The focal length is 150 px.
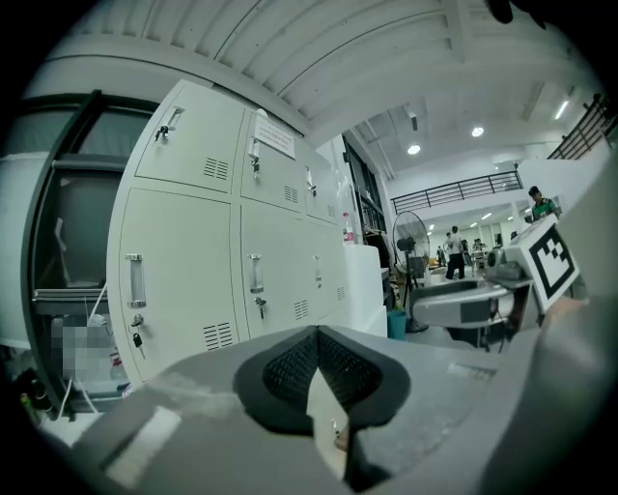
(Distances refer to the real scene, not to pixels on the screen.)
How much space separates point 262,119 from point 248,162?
27.6 cm

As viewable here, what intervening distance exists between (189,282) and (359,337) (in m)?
0.36

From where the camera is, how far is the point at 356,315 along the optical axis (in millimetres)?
785

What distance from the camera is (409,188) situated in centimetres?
511.8

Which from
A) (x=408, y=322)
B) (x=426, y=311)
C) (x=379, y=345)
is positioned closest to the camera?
(x=379, y=345)

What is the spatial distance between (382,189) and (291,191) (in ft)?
18.75

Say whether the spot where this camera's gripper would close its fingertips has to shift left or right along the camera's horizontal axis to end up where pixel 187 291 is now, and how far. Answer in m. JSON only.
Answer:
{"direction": "left", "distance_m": 0.284}

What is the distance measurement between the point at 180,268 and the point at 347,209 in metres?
1.02

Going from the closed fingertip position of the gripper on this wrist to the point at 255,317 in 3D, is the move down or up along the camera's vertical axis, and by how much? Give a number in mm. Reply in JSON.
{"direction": "down", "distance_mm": 135}

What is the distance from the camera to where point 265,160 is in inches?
18.96

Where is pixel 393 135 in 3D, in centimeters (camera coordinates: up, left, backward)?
(383.0, -272.2, -374.3)

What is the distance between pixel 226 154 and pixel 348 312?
88.8 cm

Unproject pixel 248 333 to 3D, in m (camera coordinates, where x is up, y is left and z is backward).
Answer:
(-0.225, 0.172, -0.350)

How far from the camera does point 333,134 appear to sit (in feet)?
4.66

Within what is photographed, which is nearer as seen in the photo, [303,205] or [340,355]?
[340,355]

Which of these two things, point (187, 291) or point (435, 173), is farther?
point (435, 173)

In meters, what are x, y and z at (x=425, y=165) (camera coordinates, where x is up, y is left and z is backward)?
(3.499, -4.677, -4.611)

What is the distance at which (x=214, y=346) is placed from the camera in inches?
10.90

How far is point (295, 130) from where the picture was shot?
1.40 m

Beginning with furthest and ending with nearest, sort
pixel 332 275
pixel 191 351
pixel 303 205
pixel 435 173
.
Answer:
1. pixel 435 173
2. pixel 332 275
3. pixel 303 205
4. pixel 191 351

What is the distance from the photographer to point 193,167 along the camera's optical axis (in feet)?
0.96

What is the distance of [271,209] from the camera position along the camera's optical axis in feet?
1.58

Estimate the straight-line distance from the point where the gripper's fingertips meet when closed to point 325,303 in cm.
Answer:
54.5

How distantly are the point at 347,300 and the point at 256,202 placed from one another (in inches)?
25.80

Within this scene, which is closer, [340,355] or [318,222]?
[340,355]

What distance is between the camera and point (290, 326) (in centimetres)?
45.7

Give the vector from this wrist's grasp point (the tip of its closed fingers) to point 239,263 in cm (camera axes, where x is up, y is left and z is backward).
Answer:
(1.9, 20.2, -26.1)
